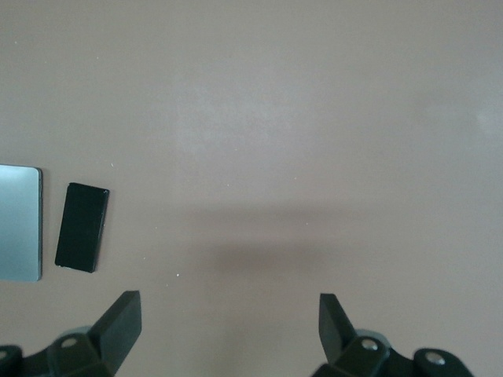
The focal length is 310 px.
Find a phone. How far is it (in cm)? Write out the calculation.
Location: (82, 228)
Edges: (75, 269), (89, 185)
Apparent size = √((89 - 75)² + (269 - 185)²) = 85 px
Real size ≈ 15.8 cm
Depth = focal length × real size / apparent size = 310 × 15.8 / 85 = 57.6 cm
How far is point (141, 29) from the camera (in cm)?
51.7
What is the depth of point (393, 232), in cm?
56.3
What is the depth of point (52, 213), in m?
0.553
